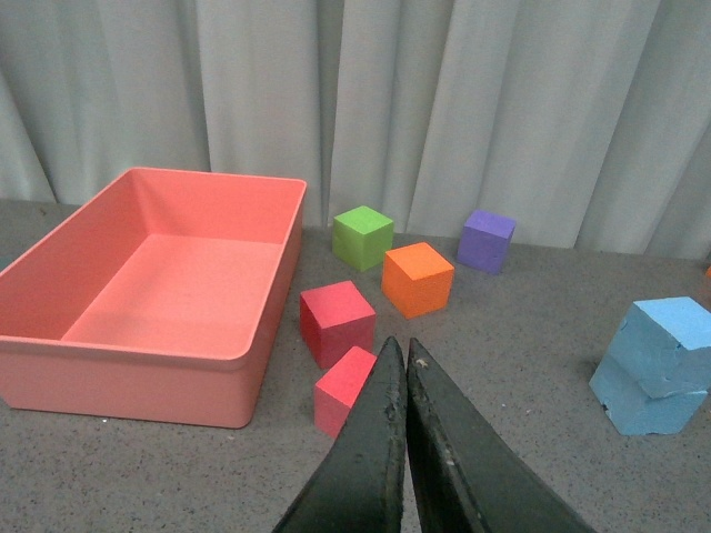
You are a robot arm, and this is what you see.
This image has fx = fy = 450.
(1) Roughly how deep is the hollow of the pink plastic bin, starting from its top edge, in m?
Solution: 0.100
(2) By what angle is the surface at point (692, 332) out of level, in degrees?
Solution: 2
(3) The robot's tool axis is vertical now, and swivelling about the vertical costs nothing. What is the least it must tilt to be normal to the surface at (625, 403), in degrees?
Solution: 90
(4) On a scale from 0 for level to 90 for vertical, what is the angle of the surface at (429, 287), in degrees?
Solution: 89
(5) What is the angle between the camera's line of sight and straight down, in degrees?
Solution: 56
